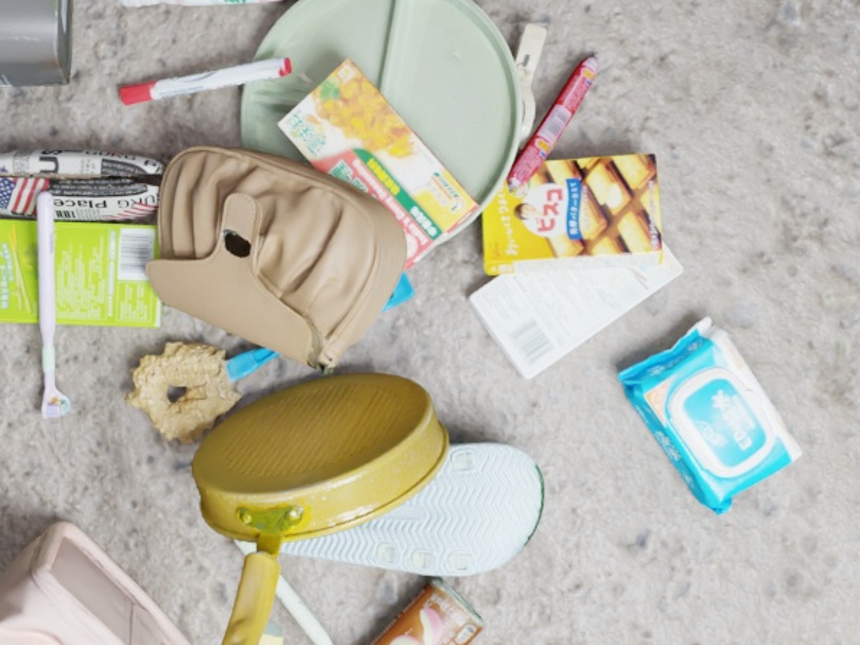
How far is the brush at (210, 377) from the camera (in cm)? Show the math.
Opposite edges: (160, 434), (404, 273)
Physical size parallel to the image plane ~ 24.1 cm
Size in the image = sqrt((404 - 160)**2 + (434 - 273)**2) = 292 px
Focal length ~ 1320 px
Depth = focal length * physical size / size in the image = 1320 * 24.1 / 292 = 108.9 cm
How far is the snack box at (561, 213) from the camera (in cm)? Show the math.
Opposite edges: (481, 222), (659, 202)
Physical size parallel to the image plane ~ 14.4 cm
Size in the image = sqrt((659 - 481)**2 + (222 - 202)**2) = 179 px
Depth = focal length * physical size / size in the image = 1320 * 14.4 / 179 = 106.2 cm
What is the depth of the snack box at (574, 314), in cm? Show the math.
Opposite edges: (506, 356), (664, 246)
Physical size parallel to the image plane ~ 15.8 cm
Size in the image = sqrt((664 - 506)**2 + (356 - 246)**2) = 193 px
Depth = focal length * physical size / size in the image = 1320 * 15.8 / 193 = 108.1 cm
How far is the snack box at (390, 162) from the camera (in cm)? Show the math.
Opposite edges: (311, 90), (441, 238)
Physical size parallel to the image plane ~ 15.6 cm
Size in the image = sqrt((441 - 311)**2 + (238 - 90)**2) = 197 px
Depth = focal length * physical size / size in the image = 1320 * 15.6 / 197 = 104.5 cm
